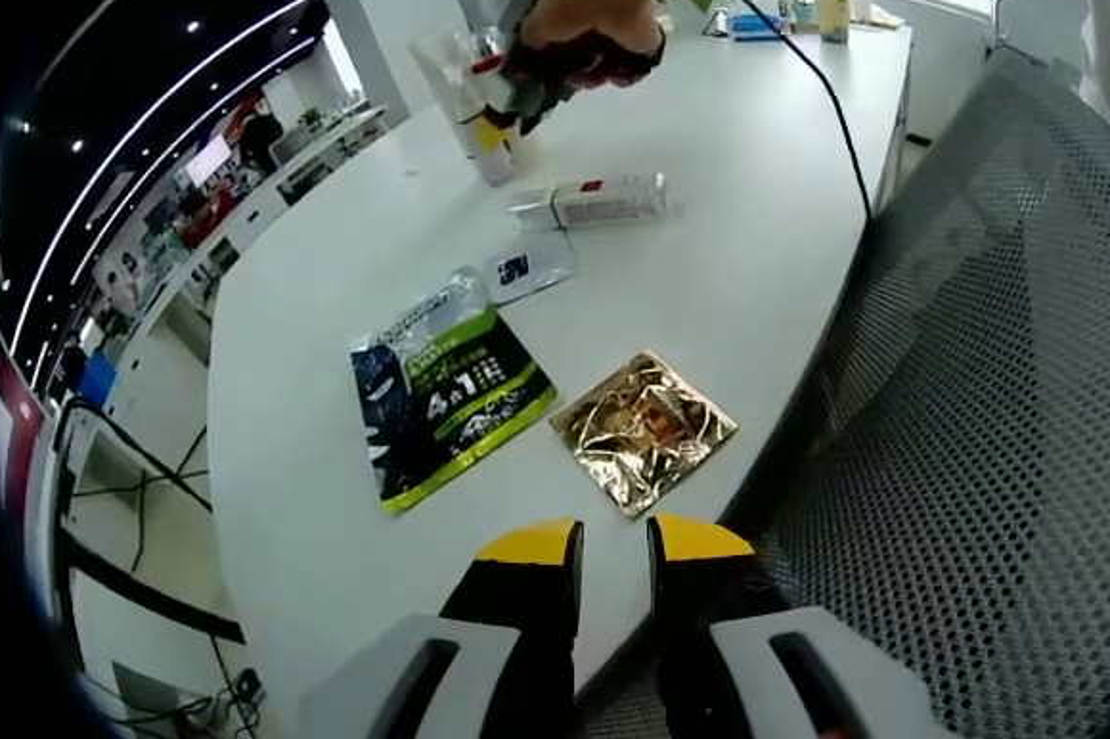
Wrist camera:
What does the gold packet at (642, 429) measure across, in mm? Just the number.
60

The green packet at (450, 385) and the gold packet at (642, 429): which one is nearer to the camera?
gold packet

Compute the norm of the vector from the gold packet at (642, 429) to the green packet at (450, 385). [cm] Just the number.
11.4

